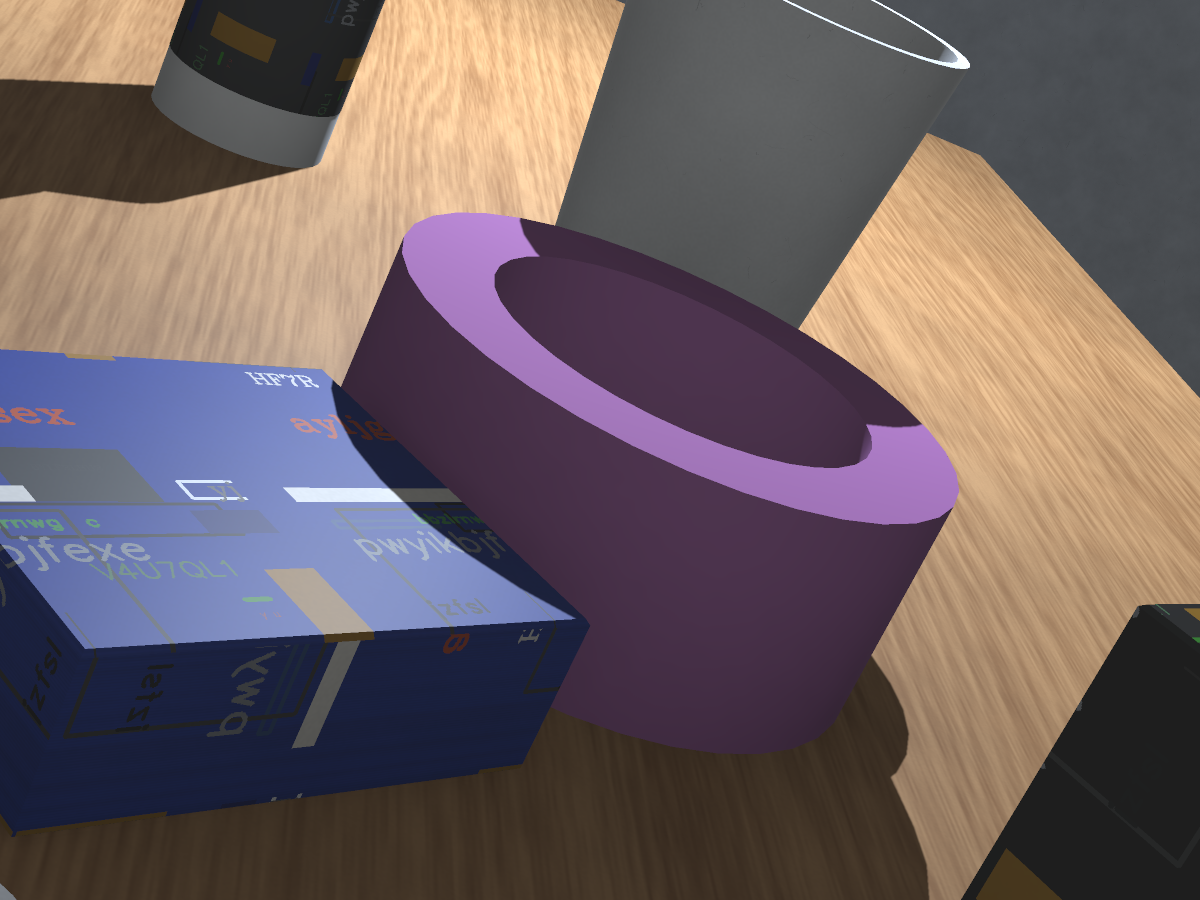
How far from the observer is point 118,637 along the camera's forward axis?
24.9cm

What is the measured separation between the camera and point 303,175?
1.774ft

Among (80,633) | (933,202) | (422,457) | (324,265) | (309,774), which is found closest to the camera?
(80,633)

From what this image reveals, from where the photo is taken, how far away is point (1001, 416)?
62.1 cm

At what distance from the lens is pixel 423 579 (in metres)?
0.30

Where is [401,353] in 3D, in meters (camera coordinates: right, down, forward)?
(-0.034, -0.016, 0.349)

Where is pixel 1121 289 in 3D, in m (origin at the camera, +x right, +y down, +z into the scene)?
(0.765, -0.236, 3.016)

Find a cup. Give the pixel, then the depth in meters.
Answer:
(755, 137), 0.432 meters

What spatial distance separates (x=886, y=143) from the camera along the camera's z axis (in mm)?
441

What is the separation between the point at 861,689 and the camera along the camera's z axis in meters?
0.40

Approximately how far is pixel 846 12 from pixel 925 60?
6.4cm

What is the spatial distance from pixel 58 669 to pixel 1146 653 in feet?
0.45

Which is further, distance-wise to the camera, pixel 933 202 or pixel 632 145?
pixel 933 202

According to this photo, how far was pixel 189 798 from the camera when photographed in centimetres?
27.1

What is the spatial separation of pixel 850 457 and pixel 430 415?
89mm

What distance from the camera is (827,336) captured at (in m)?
0.62

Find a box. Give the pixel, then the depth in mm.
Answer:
(243,598), 271 mm

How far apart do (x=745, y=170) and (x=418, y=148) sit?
198mm

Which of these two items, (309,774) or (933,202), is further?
(933,202)
